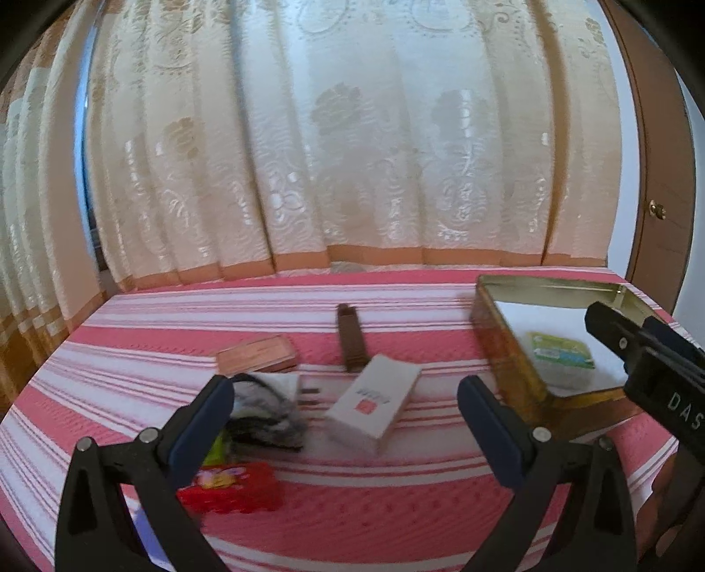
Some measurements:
Can you measure the spot at pixel (447,214) to the spot at pixel (257,158)?
A: 0.531 m B: 0.305 m
-> B
how about the spot at pixel (117,353), is it farther than 0.54 m from the camera
A: Yes B: No
-> B
In this picture, how far from the camera is the spot at pixel (447,214)?
A: 0.835 m B: 1.743 m C: 0.401 m D: 0.192 m
-> C
The spot at pixel (397,175) — depth?
A: 0.178 m B: 0.358 m
-> B
what depth is the spot at pixel (508,161) at
A: 0.355 m B: 0.653 m
-> A
Judging from the image, how far is the spot at pixel (469,351) from the spot at pixel (508,161)?
A: 0.734 m B: 0.347 m
-> B
